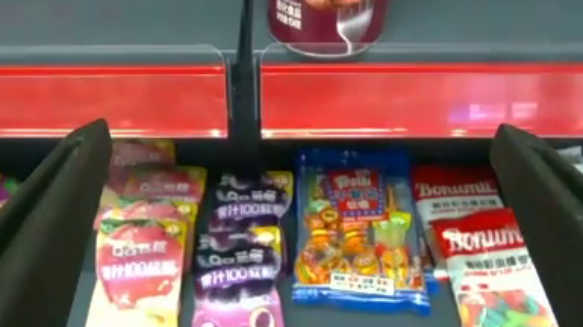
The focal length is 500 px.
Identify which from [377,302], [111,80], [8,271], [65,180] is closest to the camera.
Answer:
[8,271]

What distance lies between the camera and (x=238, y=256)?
60.3cm

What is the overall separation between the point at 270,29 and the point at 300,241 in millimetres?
388

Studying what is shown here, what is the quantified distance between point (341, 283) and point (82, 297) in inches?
12.12

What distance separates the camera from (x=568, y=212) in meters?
0.098

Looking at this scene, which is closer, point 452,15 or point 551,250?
point 551,250

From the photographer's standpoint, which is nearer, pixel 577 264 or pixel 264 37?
pixel 577 264

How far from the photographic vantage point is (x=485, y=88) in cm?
25.3

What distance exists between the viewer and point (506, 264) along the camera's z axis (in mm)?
607

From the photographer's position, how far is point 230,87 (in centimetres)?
25.4

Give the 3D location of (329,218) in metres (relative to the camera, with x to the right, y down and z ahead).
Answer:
(0.047, 0.070, 0.627)

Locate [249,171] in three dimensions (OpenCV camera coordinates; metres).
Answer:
(-0.059, 0.012, 0.691)

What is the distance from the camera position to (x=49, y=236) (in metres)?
0.087

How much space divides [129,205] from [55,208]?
1.827 ft

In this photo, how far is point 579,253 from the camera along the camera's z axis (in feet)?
0.310

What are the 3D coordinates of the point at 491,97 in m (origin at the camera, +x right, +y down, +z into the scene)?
(0.101, -0.033, 0.255)

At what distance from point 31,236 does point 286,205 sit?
1.853 ft

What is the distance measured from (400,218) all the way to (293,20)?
440 mm

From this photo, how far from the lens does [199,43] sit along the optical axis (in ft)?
0.838

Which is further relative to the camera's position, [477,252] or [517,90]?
[477,252]

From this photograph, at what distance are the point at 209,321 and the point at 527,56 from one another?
0.437 m

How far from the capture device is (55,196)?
0.094 meters

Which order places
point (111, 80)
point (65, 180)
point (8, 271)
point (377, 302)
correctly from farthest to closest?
point (377, 302), point (111, 80), point (65, 180), point (8, 271)
